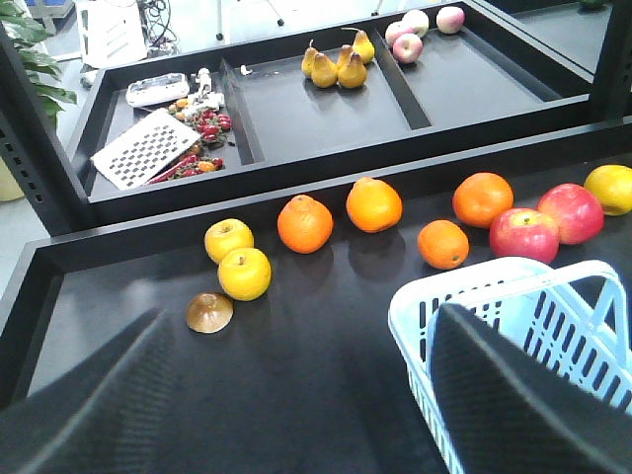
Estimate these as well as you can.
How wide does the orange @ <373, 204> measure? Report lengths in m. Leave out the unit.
0.091

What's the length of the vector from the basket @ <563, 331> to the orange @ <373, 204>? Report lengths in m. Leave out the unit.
0.339

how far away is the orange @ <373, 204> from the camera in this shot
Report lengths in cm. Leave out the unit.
79.0

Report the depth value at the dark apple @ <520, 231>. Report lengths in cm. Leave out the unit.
69.1

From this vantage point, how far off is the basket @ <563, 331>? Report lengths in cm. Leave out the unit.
53.1

